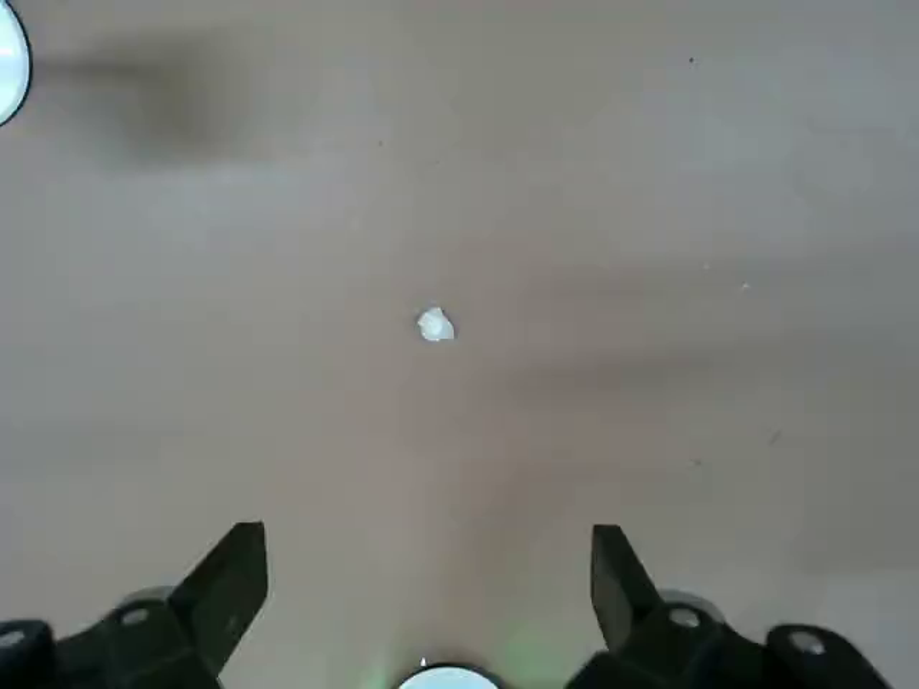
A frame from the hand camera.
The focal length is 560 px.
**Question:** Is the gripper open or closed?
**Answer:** The gripper is open, with its two jaws wide apart.

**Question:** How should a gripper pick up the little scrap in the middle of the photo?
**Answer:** Gently, with a light pinch

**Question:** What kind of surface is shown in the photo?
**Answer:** A smooth, plain greyish-beige surface

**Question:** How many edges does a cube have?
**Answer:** Twelve edges

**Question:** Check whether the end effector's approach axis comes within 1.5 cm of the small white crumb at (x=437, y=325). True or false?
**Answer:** false

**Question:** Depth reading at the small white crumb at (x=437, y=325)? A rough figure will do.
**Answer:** 56 cm

